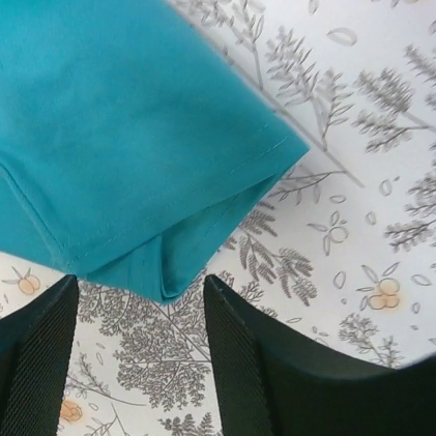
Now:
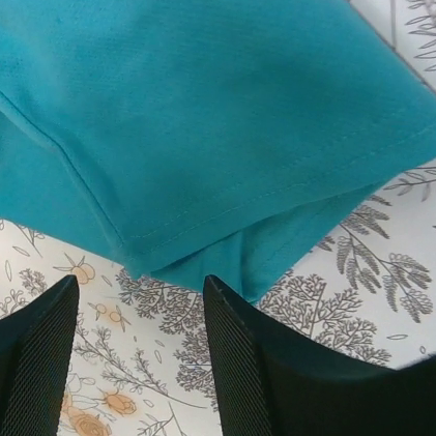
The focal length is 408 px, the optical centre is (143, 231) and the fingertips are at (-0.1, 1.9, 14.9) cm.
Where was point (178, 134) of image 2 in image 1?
[103, 155]
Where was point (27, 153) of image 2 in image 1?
out of view
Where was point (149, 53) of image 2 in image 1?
[75, 91]
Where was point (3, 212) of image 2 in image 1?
out of view
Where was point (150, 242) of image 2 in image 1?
[84, 248]
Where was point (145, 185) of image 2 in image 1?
[78, 199]
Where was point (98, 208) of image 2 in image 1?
[39, 221]
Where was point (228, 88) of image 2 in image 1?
[139, 118]
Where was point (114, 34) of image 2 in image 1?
[47, 77]
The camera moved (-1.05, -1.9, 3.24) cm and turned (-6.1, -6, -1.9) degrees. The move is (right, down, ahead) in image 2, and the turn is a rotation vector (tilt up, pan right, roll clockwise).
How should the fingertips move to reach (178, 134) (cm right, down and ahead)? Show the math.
Same point in image 1: (103, 155)
Lens distortion: small
Without the rotation = (103, 155) rotated by (6.1, 6, 1.9) degrees = (149, 109)
Parallax in x = 149 − 178 = -29 px
Pixels from centre = 149 − 143 = 6 px
Depth = (focal length × move right − pixels from centre × move ahead) ÷ parallax = (408 × (-1.05) − 6 × 3.24) ÷ (-29) = (-428.4 − 19.44) ÷ (-29) = -447.84 ÷ (-29) = 15.4 cm
Right of the camera = (x − centre x) × depth ÷ focal length = (178 − 143) × 15.4 ÷ 408 = 1.3 cm
Down from the camera = (y − centre y) × depth ÷ focal length = (134 − 231) × 15.4 ÷ 408 = -3.7 cm
Offset = (right, down, depth) − fingertips = (1.3, -3.7, 15.4) − (-0.1, 1.9, 14.9) = (1.4, -5.6, 0.5) cm
Is that point where the fingertips would close? no
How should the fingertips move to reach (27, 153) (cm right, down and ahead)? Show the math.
Same point in image 1: out of view, so can't triangulate
Depth by eye ≈ 18.9 cm
Right of the camera = (x − centre x) × depth ÷ focal length = (27 − 143) × 18.9 ÷ 408 = -5.4 cm
Down from the camera = (y − centre y) × depth ÷ focal length = (153 − 231) × 18.9 ÷ 408 = -3.6 cm
Offset = (right, down, depth) − fingertips = (-5.4, -3.6, 18.9) − (-0.1, 1.9, 14.9) = (-5.3, -5.5, 4.0) cm
Is that point where the fingertips would close? no
